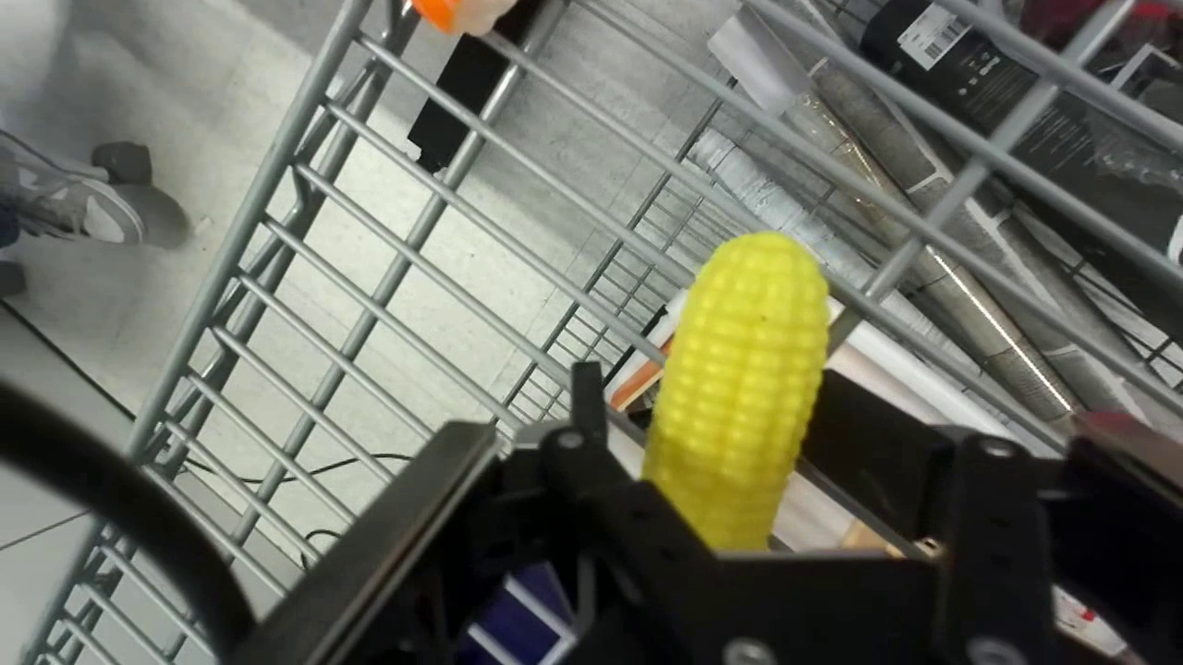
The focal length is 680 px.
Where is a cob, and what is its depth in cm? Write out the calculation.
Location: (744, 396)
Endpoints: (663, 367), (812, 411)
Span in pixels = √((812 − 663)² + (411 − 367)²) = 155 px
Physical span ≈ 3.3 cm
Distance from the camera = focal length × physical span / span in pixels = 680 × 3.3 / 155 = 14.5 cm
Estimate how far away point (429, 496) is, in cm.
10.7
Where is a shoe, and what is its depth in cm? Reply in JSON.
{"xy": [115, 217], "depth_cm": 95.6}
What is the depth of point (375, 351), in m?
0.992
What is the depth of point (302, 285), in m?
1.011
